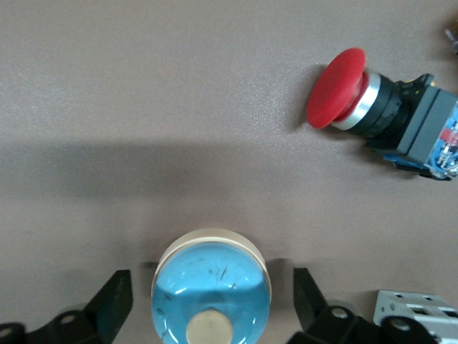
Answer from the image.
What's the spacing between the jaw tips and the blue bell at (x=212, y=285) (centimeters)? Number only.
4.2
